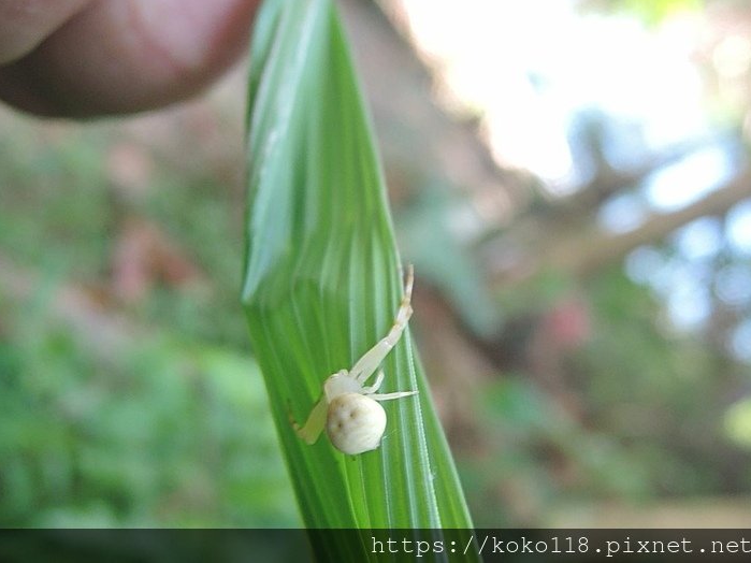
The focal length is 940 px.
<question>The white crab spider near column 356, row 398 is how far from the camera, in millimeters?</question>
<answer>Roughly 57 millimeters.</answer>
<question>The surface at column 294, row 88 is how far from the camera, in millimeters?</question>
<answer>Roughly 74 millimeters.</answer>
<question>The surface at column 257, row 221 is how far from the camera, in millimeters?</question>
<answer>Roughly 64 millimeters.</answer>
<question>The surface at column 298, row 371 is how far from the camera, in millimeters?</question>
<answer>Roughly 57 millimeters.</answer>
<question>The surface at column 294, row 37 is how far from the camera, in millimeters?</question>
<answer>Roughly 76 millimeters.</answer>
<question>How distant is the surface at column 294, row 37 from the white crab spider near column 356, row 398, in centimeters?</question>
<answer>Roughly 3.3 centimeters.</answer>
